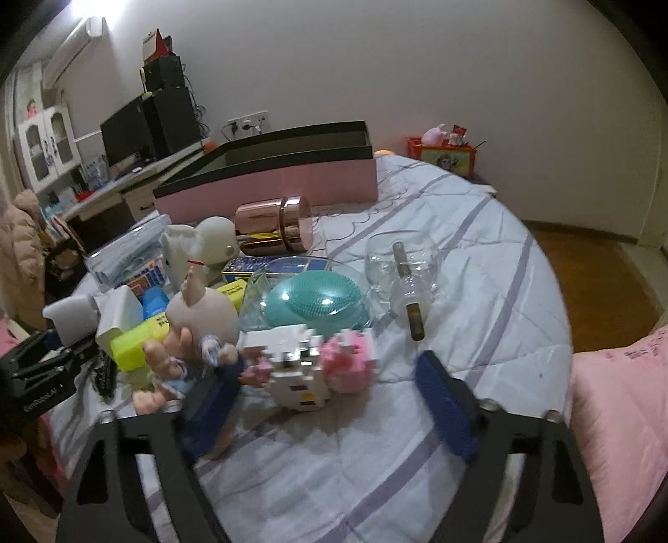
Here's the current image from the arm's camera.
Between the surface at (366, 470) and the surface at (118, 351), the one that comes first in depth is the surface at (366, 470).
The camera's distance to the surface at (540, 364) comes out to 10 centimeters.
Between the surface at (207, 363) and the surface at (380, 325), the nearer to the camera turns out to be the surface at (207, 363).
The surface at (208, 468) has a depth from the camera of 8 centimeters.
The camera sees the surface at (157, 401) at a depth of 8 centimeters.
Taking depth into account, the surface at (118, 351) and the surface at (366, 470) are 14 centimeters apart.
